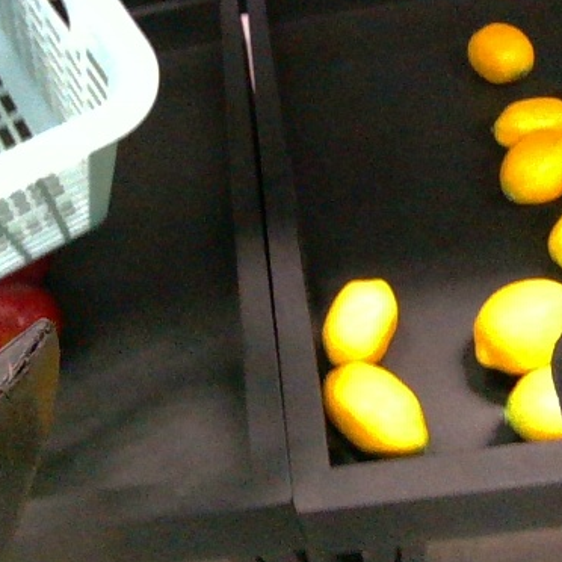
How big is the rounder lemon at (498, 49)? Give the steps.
Actual span ≈ 7.7 cm
Opposite edges: (486, 25), (514, 81)
Span in pixels = √((514 - 486)² + (81 - 25)²) = 63 px
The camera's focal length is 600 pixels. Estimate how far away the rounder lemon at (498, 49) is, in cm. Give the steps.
Depth = focal length · actual span / span in pixels = 600 · 7.7 / 63 = 73.3 cm
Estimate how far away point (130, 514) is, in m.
0.378
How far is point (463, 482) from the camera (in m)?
0.364
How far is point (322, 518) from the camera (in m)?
0.373
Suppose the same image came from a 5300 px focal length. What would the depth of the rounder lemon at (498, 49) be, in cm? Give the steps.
Depth = focal length · actual span / span in pixels = 5300 · 7.7 / 63 = 647.8 cm
